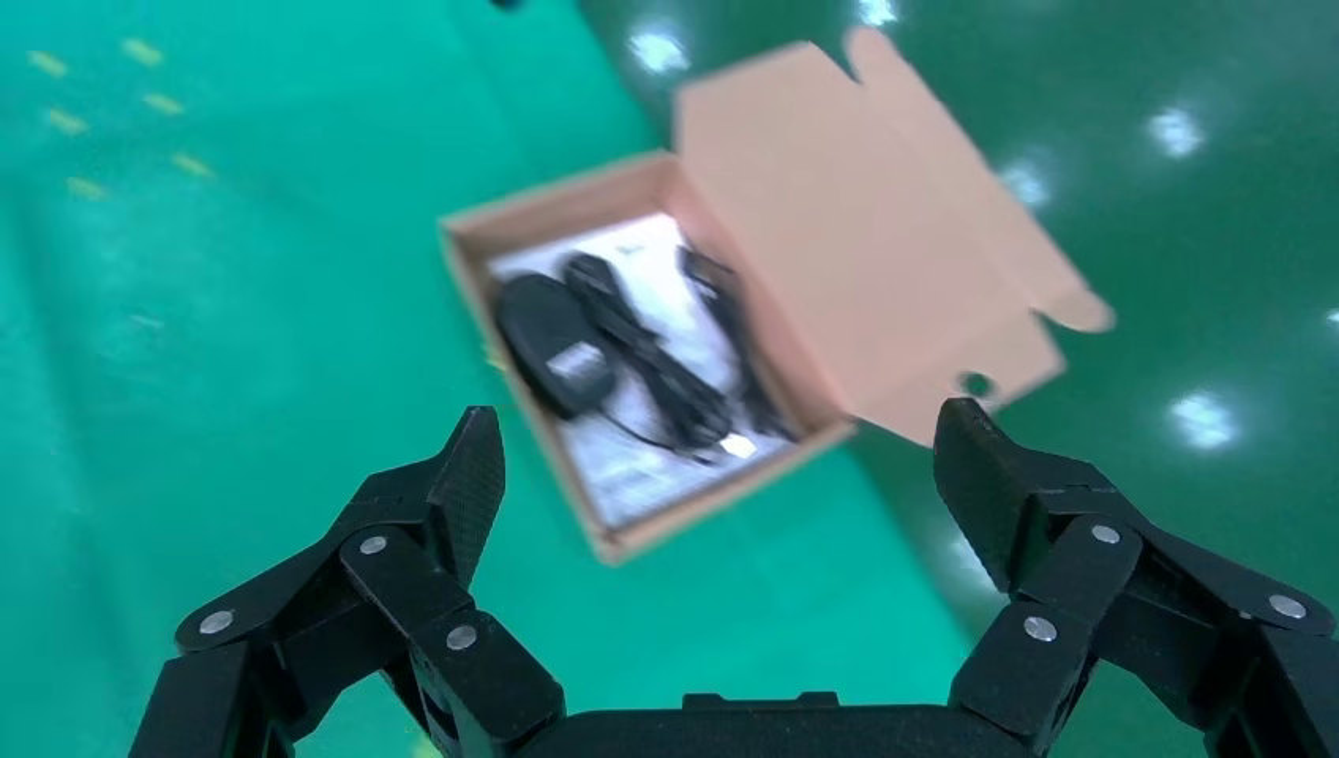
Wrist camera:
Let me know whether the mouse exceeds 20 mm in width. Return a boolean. True
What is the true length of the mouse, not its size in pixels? 103 mm.
